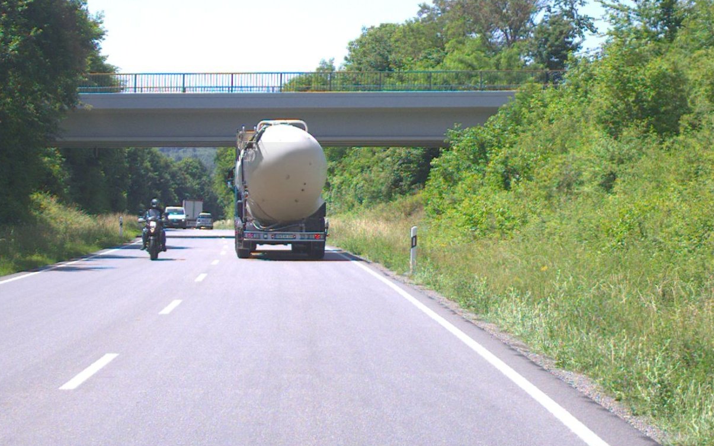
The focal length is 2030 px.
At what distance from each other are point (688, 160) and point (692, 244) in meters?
10.7

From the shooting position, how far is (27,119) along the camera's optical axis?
7582 cm

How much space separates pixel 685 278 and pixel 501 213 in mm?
38800

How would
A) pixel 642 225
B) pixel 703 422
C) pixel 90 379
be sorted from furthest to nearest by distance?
pixel 642 225 → pixel 90 379 → pixel 703 422

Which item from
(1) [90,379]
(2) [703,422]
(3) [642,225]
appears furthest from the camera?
(3) [642,225]

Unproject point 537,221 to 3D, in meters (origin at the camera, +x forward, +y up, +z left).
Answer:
(62.21, 0.06, -5.53)

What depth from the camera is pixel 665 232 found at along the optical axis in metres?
40.8

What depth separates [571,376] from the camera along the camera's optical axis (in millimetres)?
18386

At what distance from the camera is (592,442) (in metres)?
13.0

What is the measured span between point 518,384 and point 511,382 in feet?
0.37

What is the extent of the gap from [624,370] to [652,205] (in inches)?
988

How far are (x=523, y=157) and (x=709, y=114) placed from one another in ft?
78.1

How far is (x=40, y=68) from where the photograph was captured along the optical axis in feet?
243

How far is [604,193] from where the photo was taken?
54.2 m

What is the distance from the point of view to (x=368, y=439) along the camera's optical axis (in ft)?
43.4

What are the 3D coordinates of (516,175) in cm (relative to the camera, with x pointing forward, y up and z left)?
(7404, 171, -583)

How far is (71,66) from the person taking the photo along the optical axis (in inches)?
2958

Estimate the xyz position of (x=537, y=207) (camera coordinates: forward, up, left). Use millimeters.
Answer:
(62494, 489, -5562)

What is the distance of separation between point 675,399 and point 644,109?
136 ft

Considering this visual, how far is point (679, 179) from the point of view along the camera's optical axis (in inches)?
1778

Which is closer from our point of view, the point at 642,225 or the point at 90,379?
the point at 90,379
